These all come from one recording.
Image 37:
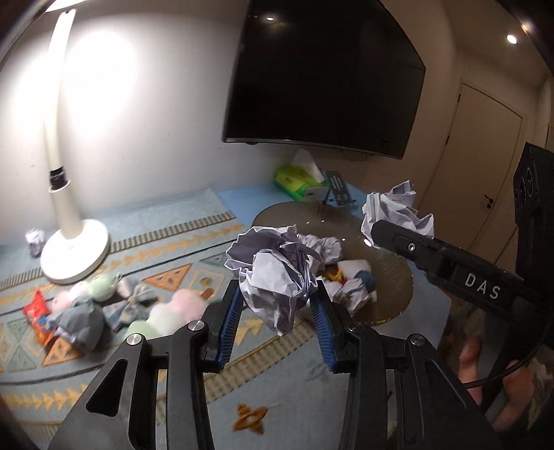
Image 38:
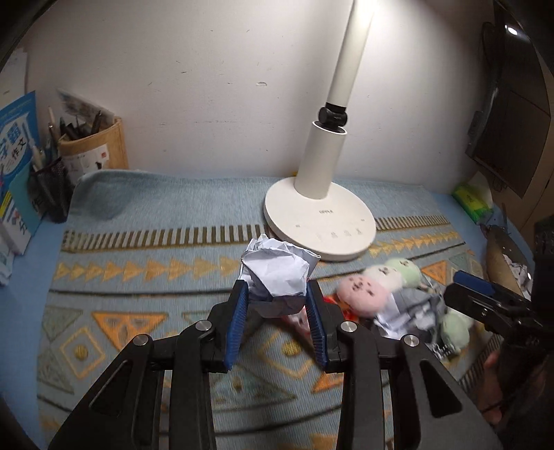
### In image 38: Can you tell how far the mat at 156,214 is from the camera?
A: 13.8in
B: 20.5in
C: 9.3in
C: 9.3in

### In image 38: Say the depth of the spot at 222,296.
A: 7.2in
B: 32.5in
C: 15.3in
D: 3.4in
A: 7.2in

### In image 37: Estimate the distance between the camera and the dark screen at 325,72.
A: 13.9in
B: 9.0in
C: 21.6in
A: 13.9in

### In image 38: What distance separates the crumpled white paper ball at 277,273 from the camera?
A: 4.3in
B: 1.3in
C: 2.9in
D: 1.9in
A: 4.3in

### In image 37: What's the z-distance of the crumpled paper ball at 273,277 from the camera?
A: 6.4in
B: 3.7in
B: 3.7in

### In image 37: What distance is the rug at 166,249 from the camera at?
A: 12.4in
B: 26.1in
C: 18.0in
A: 12.4in

